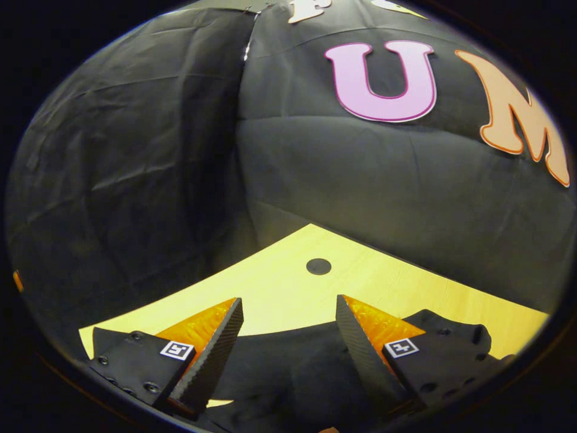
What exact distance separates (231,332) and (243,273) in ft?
1.068

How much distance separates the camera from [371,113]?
379mm

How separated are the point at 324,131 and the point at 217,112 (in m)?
0.477

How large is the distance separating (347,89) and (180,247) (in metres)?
0.892

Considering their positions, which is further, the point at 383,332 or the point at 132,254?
the point at 132,254

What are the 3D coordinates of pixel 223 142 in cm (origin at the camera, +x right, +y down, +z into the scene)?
(-27.3, -36.6, 77.0)

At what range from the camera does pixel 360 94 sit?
36.9cm

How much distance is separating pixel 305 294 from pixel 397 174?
360 millimetres

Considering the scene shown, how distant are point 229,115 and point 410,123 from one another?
685 mm

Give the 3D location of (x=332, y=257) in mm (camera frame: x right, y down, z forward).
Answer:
(112, 113, 479)

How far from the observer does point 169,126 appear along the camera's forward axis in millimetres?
610

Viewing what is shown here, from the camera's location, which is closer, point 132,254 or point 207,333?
point 207,333

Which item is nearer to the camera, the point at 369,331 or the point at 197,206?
the point at 369,331

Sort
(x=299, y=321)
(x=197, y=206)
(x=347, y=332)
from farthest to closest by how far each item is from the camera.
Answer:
(x=197, y=206) → (x=299, y=321) → (x=347, y=332)

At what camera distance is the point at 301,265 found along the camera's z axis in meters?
0.451

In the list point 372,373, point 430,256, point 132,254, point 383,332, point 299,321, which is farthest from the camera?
point 132,254

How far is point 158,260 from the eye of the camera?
67.9 cm

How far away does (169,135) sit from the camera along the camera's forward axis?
0.621m

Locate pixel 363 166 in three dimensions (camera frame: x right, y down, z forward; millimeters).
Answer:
(185, -144, 452)

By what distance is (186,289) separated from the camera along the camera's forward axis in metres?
0.357

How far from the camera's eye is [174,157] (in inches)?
26.21

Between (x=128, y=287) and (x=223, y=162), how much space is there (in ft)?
2.370

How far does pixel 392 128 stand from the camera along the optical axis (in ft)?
1.196
